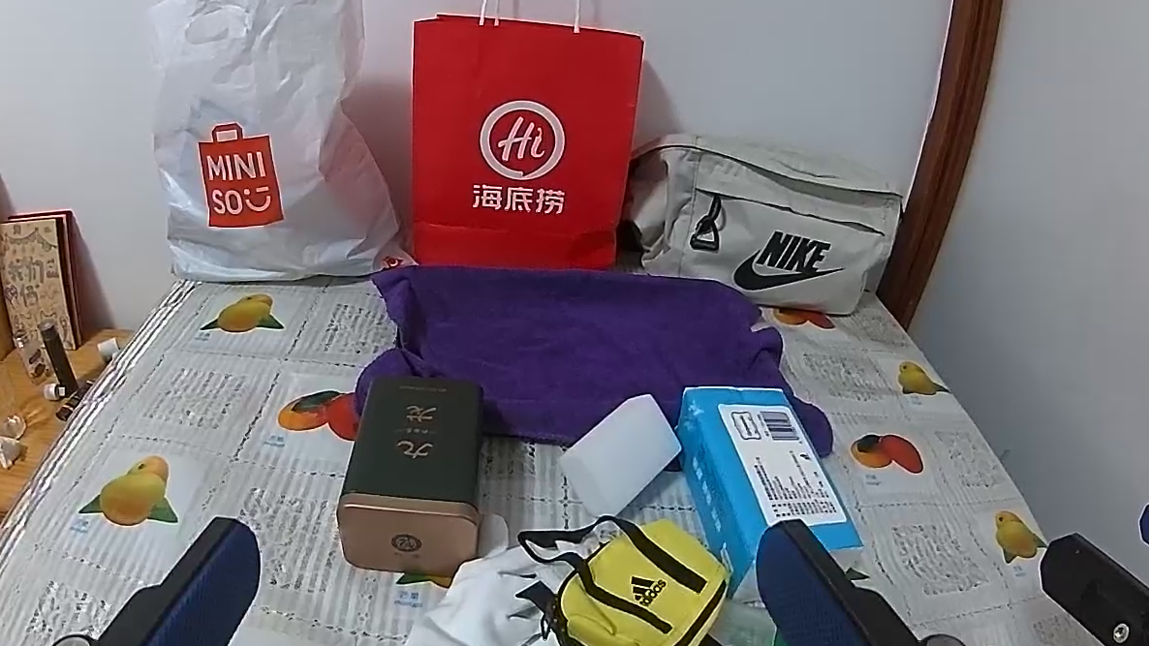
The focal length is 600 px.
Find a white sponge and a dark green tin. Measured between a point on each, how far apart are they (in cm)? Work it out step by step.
White sponge: pixel (622, 449), depth ≈ 39.5 cm
Dark green tin: pixel (409, 467), depth ≈ 34.3 cm
Gap in the image plane ≈ 13.5 cm
Depth gap = 39.5 - 34.3 = 5.2 cm
Straight-line distance = √(gap in the image plane² + depth gap²) = √(13.5² + 5.2²) = 14.5 cm
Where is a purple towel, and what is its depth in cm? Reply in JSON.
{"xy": [577, 349], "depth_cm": 55.5}
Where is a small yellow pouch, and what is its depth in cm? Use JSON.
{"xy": [641, 598], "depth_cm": 29.8}
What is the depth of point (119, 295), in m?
0.792
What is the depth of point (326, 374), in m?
0.496
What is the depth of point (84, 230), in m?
0.726
